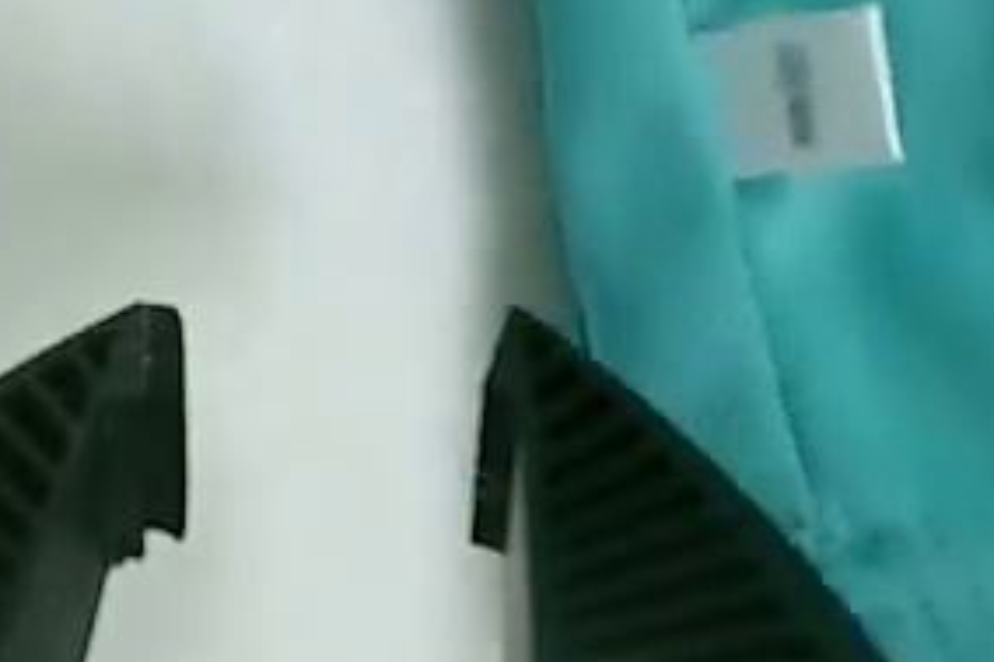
With the wrist camera held in place, toward which side should the small white tag be moved to centre it horizontally in the image? left
The small white tag narrower than 30 mm? yes
